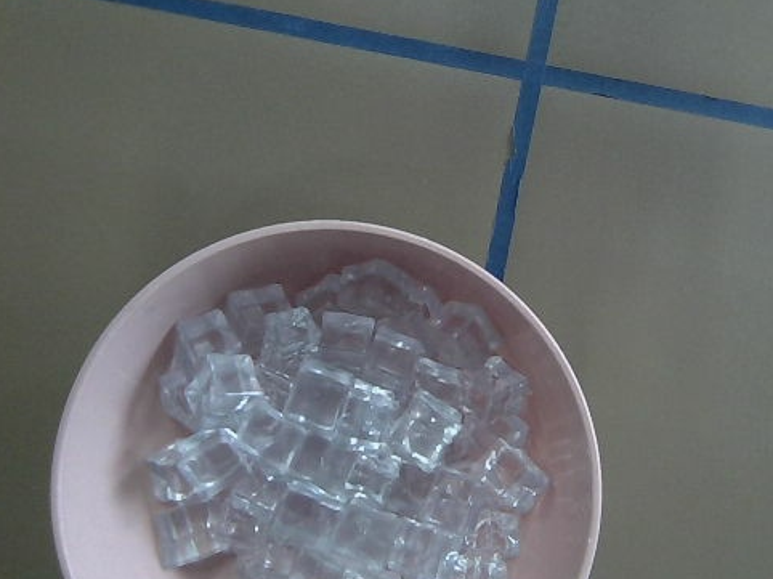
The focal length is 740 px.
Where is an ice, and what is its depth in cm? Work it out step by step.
Location: (427, 427)
Opposite edges: (408, 459), (442, 401)
Apparent size = √((442 − 408)² + (459 − 401)²) = 67 px
Actual size ≈ 2.8 cm
Distance = focal length × actual size ÷ apparent size = 740 × 2.8 ÷ 67 = 30.9 cm
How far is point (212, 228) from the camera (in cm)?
36.8
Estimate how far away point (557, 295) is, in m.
0.370
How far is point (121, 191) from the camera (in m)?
0.368
